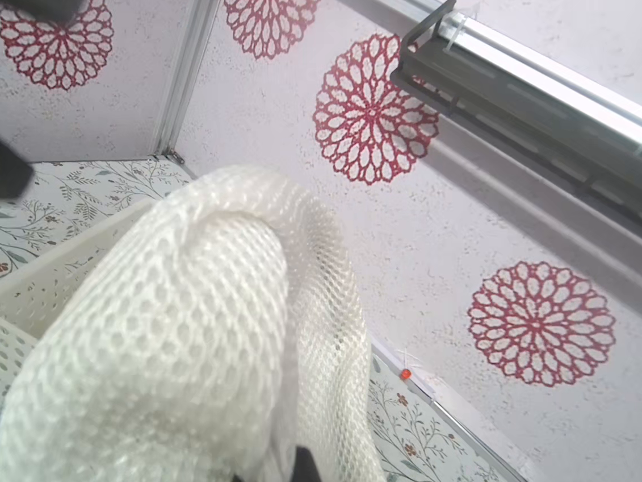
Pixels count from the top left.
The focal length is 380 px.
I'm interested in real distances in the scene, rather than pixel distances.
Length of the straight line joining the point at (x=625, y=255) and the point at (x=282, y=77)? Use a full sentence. As the crow flies, the point at (x=625, y=255) to the point at (x=282, y=77) is 55.3 cm.
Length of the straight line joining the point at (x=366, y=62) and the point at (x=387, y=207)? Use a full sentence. As the crow flies, the point at (x=366, y=62) to the point at (x=387, y=207) is 21.2 cm.
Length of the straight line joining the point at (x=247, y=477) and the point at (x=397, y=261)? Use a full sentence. As the crow flies, the point at (x=247, y=477) to the point at (x=397, y=261) is 58.5 cm.
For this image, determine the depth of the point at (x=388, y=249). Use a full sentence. The point at (x=388, y=249) lies at roughly 64.8 cm from the camera.
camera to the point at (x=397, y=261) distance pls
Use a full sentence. Measured from the camera, the point at (x=397, y=261) is 64.5 cm away.
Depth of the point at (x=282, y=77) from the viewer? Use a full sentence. From the lens, the point at (x=282, y=77) is about 68.2 cm away.
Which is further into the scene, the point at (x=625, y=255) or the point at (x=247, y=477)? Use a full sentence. Looking at the point at (x=625, y=255) and the point at (x=247, y=477), the one further back is the point at (x=625, y=255).
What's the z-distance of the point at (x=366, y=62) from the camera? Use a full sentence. From the lens, the point at (x=366, y=62) is about 61.4 cm away.
